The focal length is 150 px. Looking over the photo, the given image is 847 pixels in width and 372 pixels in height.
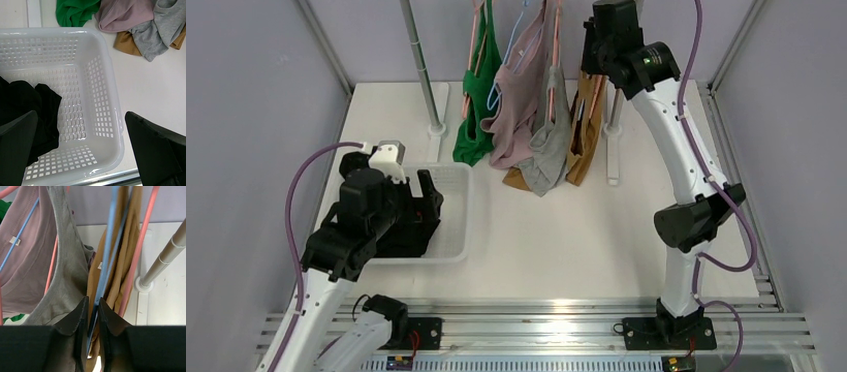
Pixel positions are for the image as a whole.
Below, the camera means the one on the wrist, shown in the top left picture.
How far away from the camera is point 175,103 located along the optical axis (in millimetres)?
440

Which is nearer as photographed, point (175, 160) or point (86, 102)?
point (175, 160)

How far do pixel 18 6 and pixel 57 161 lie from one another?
1.243 ft

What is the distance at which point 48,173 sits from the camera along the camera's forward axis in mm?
241

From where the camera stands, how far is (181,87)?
45.4 cm

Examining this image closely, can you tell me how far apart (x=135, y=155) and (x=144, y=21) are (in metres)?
0.355

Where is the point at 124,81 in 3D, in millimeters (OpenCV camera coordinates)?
(85, -29, 411)

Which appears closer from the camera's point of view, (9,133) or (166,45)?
(9,133)

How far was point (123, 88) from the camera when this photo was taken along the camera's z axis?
1.335 feet

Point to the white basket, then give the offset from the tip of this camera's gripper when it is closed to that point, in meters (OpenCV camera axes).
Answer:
(111, 97), offset (0.044, -0.013, 0.135)

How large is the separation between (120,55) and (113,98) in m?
0.183

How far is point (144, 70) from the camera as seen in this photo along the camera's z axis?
43.2cm

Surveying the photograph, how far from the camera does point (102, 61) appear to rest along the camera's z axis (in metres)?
0.293

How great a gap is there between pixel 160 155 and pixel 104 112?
0.217 metres

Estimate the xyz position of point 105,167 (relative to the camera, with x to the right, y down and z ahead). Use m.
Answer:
(0.022, 0.126, 0.254)

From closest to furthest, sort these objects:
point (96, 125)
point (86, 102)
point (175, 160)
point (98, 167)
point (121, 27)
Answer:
point (175, 160) → point (98, 167) → point (96, 125) → point (86, 102) → point (121, 27)

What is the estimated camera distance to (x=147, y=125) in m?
0.104

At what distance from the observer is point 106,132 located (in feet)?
0.971
